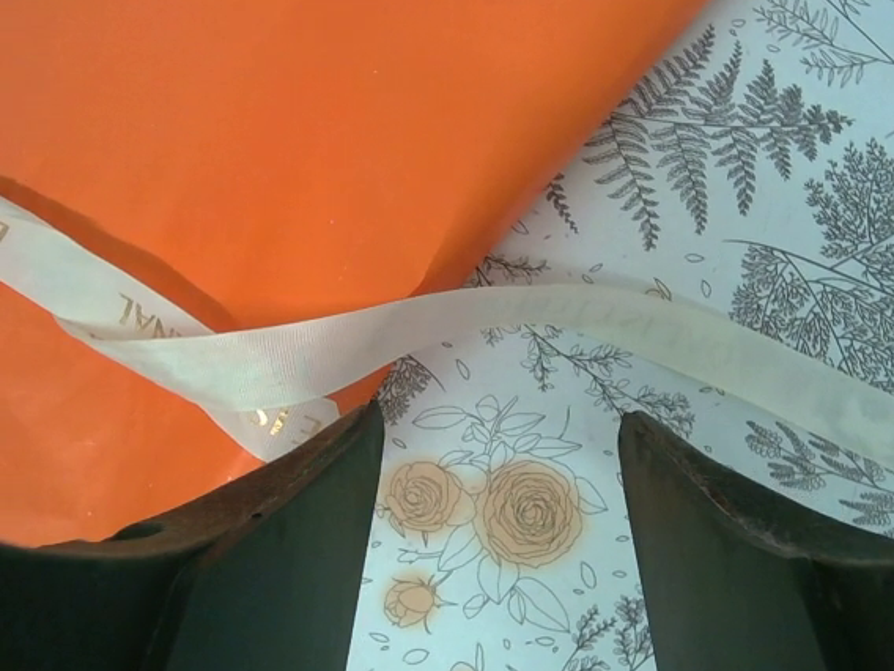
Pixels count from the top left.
If the gripper's lateral error is its position minus the sheer cream-white fabric ribbon located at (263, 383)'s, with leftward positive in the camera view, is that error positive or negative?
negative
If you were moving the sheer cream-white fabric ribbon located at (263, 383) instead, would you move it left or right, as the camera sees it, to put it dead centre?
right
